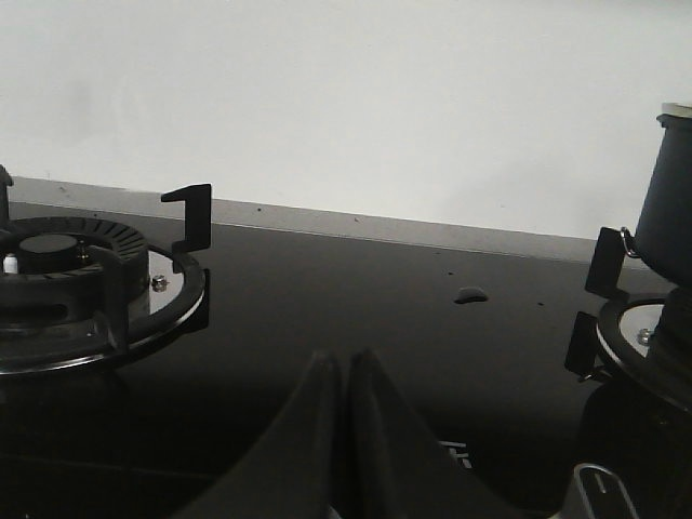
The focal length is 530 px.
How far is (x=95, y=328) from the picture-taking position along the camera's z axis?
28.8 cm

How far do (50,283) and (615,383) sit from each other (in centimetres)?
31.4

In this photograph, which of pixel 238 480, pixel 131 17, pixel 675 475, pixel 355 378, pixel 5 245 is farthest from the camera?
pixel 131 17

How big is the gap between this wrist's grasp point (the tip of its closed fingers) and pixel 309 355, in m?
0.19

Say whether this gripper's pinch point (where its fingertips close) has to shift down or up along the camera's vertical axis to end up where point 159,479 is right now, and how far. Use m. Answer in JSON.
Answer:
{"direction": "down", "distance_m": 0.061}

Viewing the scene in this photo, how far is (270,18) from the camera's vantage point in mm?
512

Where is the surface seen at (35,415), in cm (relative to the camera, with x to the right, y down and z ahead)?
(-13.7, 7.8, 23.7)

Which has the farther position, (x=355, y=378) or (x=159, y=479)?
(x=159, y=479)

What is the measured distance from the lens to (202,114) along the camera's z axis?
54.5cm

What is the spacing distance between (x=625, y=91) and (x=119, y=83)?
19.66 inches

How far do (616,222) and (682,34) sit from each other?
0.19m

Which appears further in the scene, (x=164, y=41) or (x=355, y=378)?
(x=164, y=41)

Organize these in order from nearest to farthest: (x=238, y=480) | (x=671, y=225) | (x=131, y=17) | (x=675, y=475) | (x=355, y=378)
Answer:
(x=238, y=480)
(x=355, y=378)
(x=675, y=475)
(x=671, y=225)
(x=131, y=17)

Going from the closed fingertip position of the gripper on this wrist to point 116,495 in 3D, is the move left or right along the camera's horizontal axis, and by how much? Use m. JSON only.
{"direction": "left", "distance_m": 0.085}

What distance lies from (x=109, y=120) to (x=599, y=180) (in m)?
0.51

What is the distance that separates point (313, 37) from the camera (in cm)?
51.6

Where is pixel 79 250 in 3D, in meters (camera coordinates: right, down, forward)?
(-0.163, 0.007, 0.329)

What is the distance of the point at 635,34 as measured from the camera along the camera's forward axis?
510mm

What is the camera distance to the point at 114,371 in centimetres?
27.1

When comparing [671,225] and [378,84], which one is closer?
[671,225]

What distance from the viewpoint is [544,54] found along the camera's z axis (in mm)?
516

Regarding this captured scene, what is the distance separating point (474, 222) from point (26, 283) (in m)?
0.43

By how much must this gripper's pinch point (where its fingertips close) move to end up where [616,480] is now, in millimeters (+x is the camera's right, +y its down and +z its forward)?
(91, 48, 64)

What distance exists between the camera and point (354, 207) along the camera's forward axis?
573 millimetres

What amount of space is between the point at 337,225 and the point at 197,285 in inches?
8.21

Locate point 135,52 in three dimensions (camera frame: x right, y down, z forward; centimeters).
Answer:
(-20.6, -18.2, 52.6)

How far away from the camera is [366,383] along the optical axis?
9.6cm
